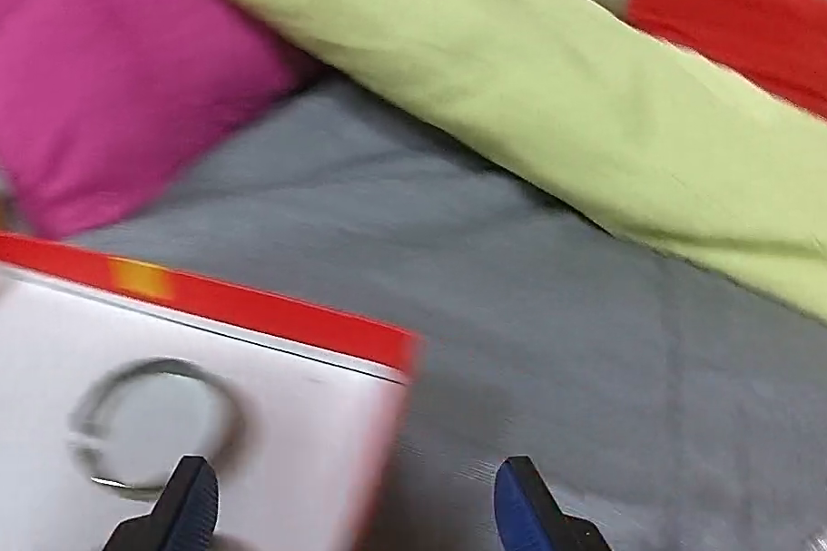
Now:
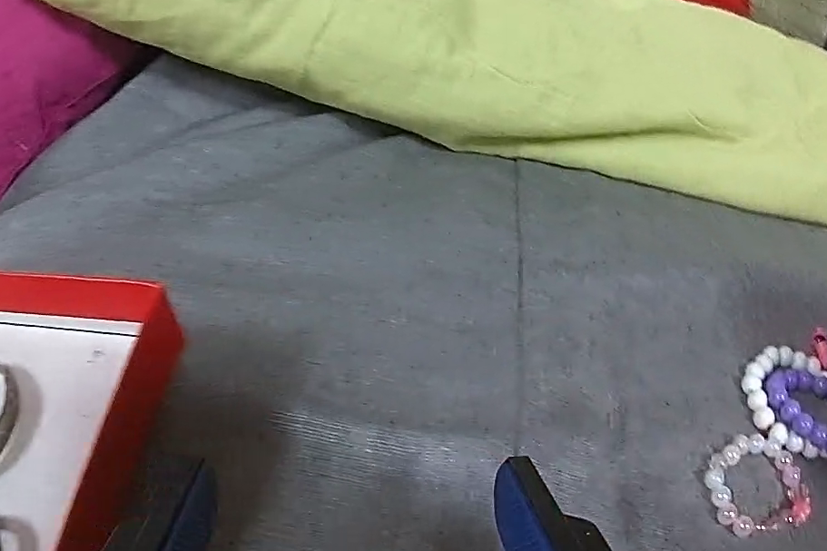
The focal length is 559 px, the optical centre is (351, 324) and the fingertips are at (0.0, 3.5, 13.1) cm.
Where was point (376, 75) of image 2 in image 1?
[561, 152]
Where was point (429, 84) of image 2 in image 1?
[607, 171]
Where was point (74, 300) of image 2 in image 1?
[301, 326]
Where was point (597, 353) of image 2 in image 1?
[731, 447]
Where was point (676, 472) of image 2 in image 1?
out of view
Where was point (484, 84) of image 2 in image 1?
[653, 181]
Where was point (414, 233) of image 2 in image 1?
[587, 313]
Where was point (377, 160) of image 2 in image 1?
[549, 232]
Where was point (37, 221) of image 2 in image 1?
[218, 225]
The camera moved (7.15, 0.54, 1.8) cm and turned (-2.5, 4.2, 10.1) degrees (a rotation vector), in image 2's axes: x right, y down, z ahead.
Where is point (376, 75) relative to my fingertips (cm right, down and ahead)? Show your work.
Same point in image 1: (561, 152)
Lens distortion: too large to triangulate
Depth by eye ~ 30.7 cm
Right of the camera ~ 1.5 cm
Down from the camera ~ -14.7 cm
Offset = (right, down, depth) - fingertips = (1.5, -14.7, 30.7) - (0.0, 3.5, 13.1) = (1.5, -18.2, 17.6) cm
Between the fingers? no
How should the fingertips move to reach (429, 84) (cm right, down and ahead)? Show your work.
Same point in image 1: (607, 171)
Lens distortion: too large to triangulate
Depth by eye ~ 30.5 cm
Right of the camera ~ 4.6 cm
Down from the camera ~ -14.1 cm
Offset = (right, down, depth) - fingertips = (4.6, -14.1, 30.5) - (0.0, 3.5, 13.1) = (4.6, -17.6, 17.4) cm
Between the fingers? no
